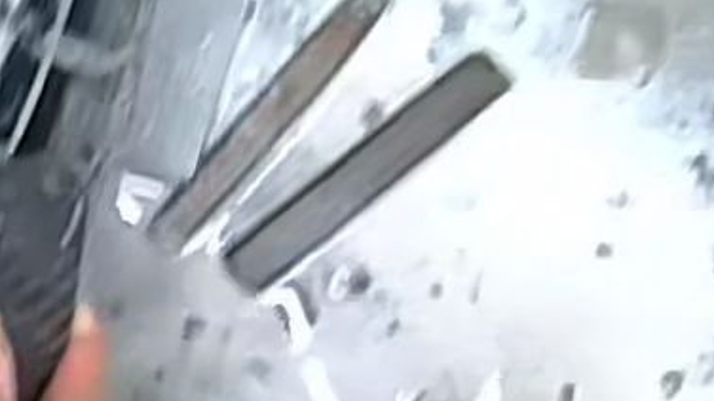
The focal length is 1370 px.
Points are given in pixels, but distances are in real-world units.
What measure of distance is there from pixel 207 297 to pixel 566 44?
7.52 inches

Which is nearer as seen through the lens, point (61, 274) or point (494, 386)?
point (61, 274)

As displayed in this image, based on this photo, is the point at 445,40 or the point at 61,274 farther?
the point at 445,40

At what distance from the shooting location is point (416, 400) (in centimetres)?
57.3

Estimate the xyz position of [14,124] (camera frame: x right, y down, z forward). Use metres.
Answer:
(-0.083, -0.019, 0.329)

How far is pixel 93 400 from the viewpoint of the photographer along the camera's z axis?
0.32 m

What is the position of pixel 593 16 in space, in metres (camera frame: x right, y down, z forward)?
(0.102, -0.080, 0.608)

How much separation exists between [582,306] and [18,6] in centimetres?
32.7

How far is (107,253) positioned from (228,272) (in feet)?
0.17

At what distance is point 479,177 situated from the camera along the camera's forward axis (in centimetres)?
59.0

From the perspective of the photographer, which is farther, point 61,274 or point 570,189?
point 570,189

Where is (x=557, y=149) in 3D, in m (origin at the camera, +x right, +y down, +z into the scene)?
(0.086, -0.022, 0.599)

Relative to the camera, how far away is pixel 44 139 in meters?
0.34

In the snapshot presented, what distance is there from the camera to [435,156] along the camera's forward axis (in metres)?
0.59

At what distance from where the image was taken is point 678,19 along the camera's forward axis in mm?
616

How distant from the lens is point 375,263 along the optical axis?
0.57 m

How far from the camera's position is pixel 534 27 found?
60.4 centimetres

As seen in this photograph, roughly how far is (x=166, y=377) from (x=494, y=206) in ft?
0.52

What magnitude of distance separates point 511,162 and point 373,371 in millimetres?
108

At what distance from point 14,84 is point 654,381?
0.35 metres

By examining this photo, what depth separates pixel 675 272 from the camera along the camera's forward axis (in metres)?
0.60
